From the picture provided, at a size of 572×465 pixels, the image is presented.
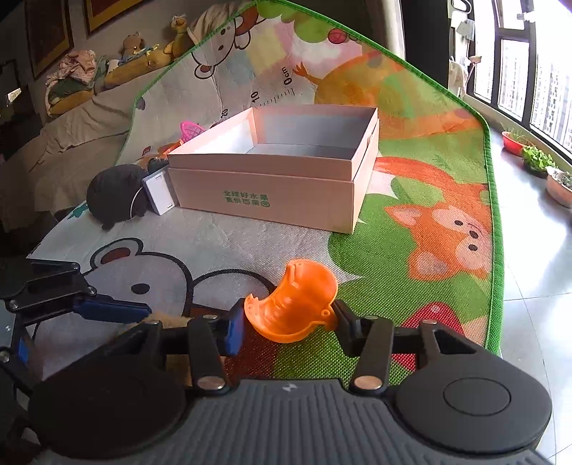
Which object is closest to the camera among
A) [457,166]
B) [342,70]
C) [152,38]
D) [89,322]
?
[89,322]

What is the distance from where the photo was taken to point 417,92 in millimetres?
408

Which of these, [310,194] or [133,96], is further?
[133,96]

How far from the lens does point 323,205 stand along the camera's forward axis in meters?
0.220

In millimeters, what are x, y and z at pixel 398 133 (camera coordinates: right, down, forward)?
(189, -186, 409)

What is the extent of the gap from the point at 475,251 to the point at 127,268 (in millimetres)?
325

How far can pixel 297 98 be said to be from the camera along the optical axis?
0.541 metres

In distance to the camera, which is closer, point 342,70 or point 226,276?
point 226,276

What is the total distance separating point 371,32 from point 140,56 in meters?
1.168

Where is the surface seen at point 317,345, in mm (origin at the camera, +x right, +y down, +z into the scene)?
(17, 63, 154)

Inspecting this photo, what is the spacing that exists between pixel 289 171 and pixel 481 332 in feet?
0.622

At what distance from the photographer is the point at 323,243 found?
22.4 centimetres

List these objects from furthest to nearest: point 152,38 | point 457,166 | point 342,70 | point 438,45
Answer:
point 152,38 → point 438,45 → point 342,70 → point 457,166

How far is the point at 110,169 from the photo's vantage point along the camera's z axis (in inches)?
10.14

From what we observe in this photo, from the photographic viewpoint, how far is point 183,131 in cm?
37.3

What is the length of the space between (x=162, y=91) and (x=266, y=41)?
15.57 inches

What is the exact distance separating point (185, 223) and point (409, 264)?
22.4cm

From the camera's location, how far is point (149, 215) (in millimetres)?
298

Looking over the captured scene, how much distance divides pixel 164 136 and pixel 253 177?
67.8cm

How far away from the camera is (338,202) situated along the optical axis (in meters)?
0.212

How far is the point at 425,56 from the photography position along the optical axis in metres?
0.809

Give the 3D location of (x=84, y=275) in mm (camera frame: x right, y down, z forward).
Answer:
(-223, 38, 226)

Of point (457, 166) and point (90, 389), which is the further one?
point (457, 166)
